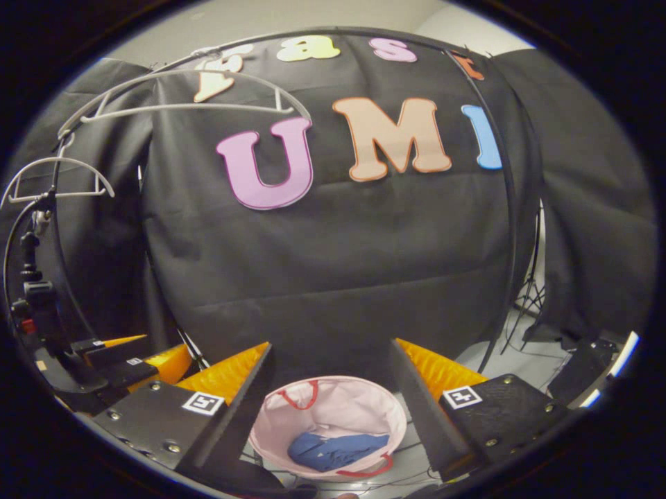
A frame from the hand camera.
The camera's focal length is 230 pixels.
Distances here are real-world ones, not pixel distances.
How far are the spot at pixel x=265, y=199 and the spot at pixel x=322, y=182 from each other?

approximately 18.3cm

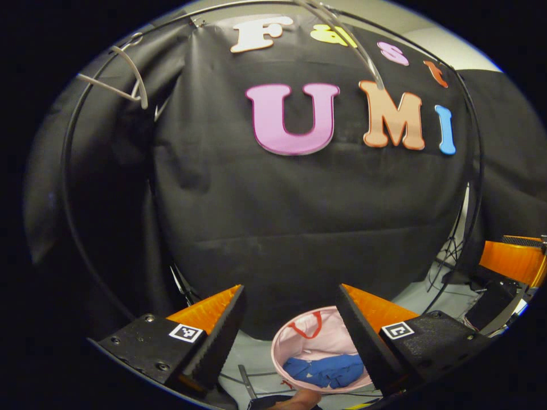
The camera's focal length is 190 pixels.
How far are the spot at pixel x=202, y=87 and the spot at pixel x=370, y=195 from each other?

approximately 74.3cm

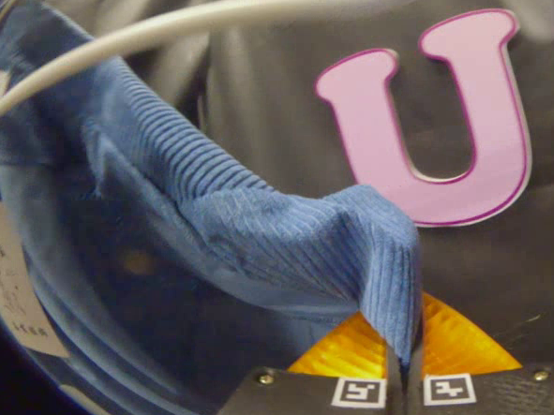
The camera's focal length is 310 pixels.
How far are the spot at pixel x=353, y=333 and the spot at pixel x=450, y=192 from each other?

approximately 31.0cm

